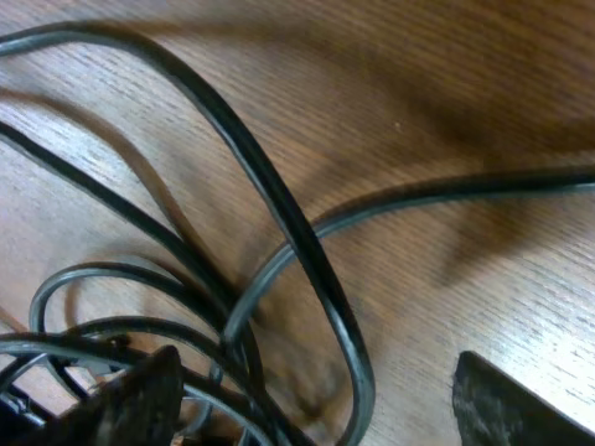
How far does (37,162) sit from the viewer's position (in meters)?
0.155

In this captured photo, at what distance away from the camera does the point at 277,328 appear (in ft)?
0.477

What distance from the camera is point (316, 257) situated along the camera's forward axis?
87 millimetres

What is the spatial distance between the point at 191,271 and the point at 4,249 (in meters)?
0.115

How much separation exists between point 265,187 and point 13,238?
16.3 centimetres

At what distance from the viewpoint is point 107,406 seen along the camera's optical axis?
6.6 centimetres

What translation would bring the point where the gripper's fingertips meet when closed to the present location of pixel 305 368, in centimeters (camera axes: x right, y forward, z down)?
(-0.2, 5.3, 1.9)

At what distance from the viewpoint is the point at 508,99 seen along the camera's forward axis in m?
0.089

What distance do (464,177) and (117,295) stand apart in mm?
148

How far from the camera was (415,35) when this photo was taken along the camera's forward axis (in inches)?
3.62

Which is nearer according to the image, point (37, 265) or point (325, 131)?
point (325, 131)

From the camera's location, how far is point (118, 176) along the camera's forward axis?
149 millimetres

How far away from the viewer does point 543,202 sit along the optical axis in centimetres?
9.4

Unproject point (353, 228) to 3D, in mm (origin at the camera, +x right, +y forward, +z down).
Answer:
(17, 118, 2)

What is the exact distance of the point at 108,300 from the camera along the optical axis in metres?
0.180

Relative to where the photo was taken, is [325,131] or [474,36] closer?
[474,36]

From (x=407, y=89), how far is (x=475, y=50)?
0.017 meters

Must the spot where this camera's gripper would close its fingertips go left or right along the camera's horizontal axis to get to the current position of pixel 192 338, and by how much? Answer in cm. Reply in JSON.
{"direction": "left", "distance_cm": 4.2}

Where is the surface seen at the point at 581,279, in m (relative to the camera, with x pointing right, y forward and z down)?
(0.072, 0.097, 0.014)

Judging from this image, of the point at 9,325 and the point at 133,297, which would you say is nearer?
the point at 133,297

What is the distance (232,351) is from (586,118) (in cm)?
12.2

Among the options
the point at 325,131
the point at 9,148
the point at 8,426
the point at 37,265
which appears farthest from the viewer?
the point at 8,426

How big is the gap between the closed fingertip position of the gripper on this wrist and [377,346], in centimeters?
4.2

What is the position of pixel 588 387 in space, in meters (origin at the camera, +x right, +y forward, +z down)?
(0.081, 0.106, 0.046)

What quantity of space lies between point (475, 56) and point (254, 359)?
0.119m

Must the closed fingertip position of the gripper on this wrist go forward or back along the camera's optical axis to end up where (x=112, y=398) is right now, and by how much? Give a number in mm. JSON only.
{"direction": "back", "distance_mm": 26}

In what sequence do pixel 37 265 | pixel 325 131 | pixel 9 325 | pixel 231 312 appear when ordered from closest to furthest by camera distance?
1. pixel 325 131
2. pixel 231 312
3. pixel 37 265
4. pixel 9 325
